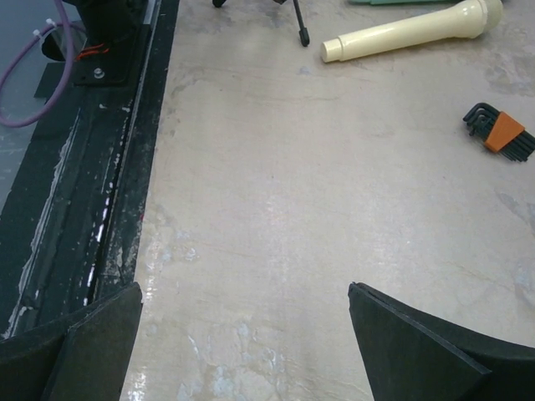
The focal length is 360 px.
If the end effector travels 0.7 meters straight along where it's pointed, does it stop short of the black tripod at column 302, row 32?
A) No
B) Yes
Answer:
A)
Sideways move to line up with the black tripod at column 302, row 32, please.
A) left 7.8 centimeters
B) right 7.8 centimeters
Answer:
B)
